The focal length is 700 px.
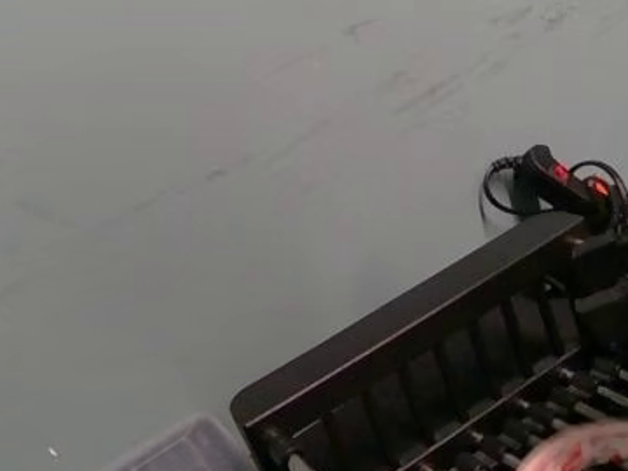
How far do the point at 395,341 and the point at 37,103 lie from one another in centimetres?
24.0

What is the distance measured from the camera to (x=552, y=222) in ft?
1.447

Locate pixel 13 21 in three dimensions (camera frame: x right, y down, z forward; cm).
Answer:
(-16.3, -11.6, 35.5)

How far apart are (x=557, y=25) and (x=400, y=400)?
29.5 cm

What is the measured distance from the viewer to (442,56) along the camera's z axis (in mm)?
473

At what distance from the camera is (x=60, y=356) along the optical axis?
41.4cm

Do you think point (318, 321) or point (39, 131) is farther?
point (318, 321)

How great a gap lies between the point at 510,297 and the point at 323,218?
0.126 m

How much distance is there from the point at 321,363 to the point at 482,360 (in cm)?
9.8

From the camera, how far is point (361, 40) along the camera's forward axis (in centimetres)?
44.5

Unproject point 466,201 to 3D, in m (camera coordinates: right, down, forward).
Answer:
(0.109, -0.025, 0.512)

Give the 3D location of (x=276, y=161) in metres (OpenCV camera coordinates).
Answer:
(-0.024, -0.048, 0.440)

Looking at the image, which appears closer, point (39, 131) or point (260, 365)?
point (39, 131)

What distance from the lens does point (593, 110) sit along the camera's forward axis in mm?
545

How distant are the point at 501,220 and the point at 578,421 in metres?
0.169

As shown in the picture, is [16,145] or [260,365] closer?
[16,145]

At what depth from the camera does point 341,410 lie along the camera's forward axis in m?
0.395

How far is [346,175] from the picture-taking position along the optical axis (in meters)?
0.465

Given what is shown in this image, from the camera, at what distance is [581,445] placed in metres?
0.370

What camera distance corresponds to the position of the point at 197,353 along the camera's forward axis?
0.452 meters

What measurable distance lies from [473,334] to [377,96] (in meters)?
0.163
